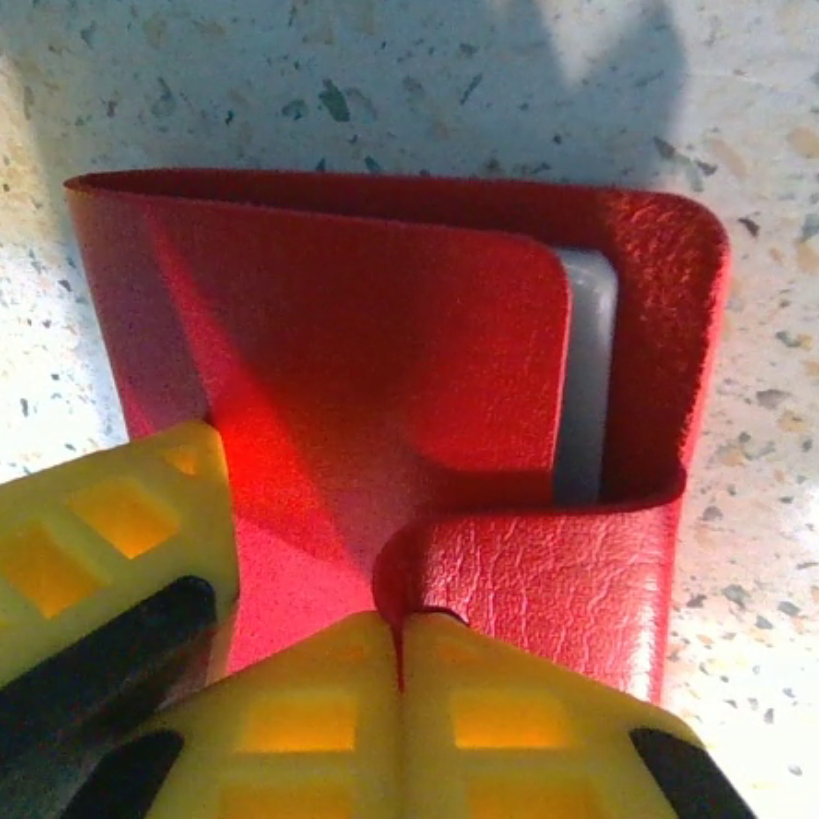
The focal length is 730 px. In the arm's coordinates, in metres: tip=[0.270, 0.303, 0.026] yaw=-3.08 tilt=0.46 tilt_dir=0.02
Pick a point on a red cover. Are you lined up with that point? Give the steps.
Red cover: pixel (364, 329)
Going straight down, the gripper lands at: (461, 563)
Error right in the image ≈ -0.007 m
Error up in the image ≈ 0.042 m
Image right, in the arm's axes = (cos(yaw), sin(yaw)) = (cos(-3.08), sin(-3.08)) = (-0.998, -0.062)
Image up, in the arm's axes = (-sin(yaw), cos(yaw)) = (0.062, -0.998)
Move = error right × image right + error up × image up = -0.007 × (-0.998, -0.062) + 0.042 × (0.062, -0.998) = (0.010, -0.041) m
New position = tip + move = (0.270, 0.303) + (0.010, -0.041) = (0.280, 0.262) m
Distance to move = √(0.010² + (-0.041)²) = 0.042 m
Lined up (within 0.02 m)? 0.042 ≥ 0.02, so no
